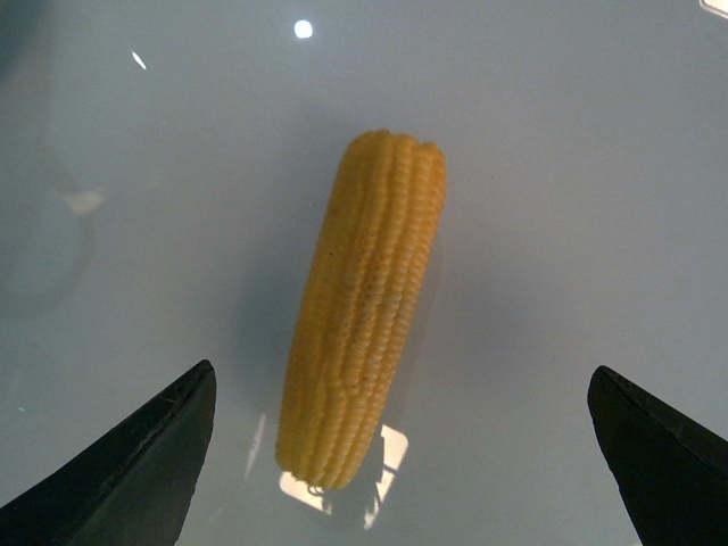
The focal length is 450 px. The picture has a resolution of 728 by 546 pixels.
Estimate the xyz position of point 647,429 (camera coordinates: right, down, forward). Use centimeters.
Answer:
(5.1, 2.7, 8.1)

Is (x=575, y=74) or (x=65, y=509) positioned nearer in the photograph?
(x=65, y=509)

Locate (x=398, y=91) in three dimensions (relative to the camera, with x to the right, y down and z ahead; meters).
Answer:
(0.019, -0.101, 0.245)

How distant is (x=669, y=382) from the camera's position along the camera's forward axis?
0.758 feet

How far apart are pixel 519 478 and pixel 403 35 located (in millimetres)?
243

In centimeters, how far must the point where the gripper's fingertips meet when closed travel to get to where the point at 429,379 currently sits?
13.3

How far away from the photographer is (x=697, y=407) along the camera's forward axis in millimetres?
230

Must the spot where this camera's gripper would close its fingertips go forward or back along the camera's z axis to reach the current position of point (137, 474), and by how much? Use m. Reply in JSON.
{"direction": "back", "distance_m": 0.029}

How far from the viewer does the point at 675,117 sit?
9.93 inches

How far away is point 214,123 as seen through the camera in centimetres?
24.3

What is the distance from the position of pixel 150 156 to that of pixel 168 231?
1.66 inches

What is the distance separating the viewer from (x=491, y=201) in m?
0.238

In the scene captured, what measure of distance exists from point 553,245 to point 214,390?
0.640 feet

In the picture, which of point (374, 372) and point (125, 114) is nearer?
point (374, 372)

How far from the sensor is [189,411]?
86 millimetres

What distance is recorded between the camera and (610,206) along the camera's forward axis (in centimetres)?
24.2

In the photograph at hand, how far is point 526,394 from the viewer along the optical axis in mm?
230

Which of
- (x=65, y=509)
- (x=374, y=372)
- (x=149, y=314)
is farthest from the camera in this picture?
(x=149, y=314)

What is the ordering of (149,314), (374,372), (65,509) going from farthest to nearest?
(149,314)
(374,372)
(65,509)

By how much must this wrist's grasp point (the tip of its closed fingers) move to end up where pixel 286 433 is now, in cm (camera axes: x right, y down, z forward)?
(-4.0, 4.1, 8.5)

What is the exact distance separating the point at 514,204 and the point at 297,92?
0.131 m

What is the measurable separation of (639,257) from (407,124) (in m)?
0.143

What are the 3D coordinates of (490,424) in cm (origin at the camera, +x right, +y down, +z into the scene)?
(6.4, 7.4, 22.8)

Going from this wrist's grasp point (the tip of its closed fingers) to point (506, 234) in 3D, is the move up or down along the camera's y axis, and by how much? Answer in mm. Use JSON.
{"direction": "up", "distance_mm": 45}

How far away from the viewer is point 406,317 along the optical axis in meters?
0.185

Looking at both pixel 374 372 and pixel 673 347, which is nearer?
pixel 374 372

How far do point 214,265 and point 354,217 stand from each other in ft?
0.309
